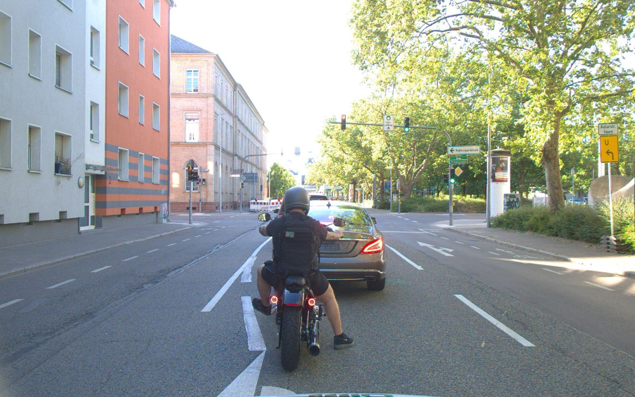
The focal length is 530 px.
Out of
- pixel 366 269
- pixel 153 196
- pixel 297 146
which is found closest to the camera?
pixel 366 269

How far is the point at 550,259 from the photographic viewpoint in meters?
14.1

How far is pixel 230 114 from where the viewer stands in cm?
5751

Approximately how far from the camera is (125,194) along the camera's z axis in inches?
947

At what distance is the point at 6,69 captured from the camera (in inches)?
577

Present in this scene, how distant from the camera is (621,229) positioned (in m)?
15.4

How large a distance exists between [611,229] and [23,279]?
15444 mm

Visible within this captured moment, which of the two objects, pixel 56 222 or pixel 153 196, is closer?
pixel 56 222

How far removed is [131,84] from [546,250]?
1903 centimetres

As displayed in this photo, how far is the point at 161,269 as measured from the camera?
11661mm

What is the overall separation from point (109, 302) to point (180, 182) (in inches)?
1625

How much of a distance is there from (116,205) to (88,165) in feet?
10.3

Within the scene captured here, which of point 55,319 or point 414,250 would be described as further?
point 414,250

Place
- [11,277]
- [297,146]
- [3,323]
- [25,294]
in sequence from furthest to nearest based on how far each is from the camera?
1. [297,146]
2. [11,277]
3. [25,294]
4. [3,323]

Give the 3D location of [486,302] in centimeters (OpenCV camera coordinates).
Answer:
(246, 153, 800)

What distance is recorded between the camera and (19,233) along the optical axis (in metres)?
15.6

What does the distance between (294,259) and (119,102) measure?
71.4 feet

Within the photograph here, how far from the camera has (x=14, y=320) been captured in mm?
6900

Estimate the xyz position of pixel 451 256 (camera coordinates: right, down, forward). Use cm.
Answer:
(345, 157, 1436)

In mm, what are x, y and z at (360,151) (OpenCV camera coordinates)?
(5000, -5620, 70961)

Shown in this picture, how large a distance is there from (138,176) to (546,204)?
748 inches

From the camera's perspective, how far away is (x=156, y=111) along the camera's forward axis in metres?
29.5

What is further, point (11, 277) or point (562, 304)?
point (11, 277)
